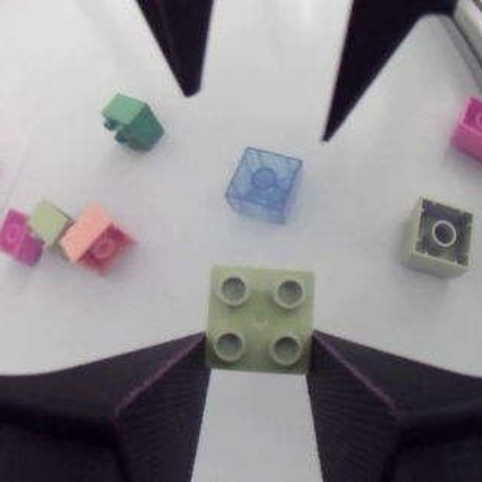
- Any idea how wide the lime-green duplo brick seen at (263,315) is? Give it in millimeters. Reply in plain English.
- From the image, the width of the lime-green duplo brick seen at (263,315) is estimated at 30 mm.
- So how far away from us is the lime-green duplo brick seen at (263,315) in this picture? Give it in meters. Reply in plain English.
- From where the picture was taken, the lime-green duplo brick seen at (263,315) is about 0.097 m away.
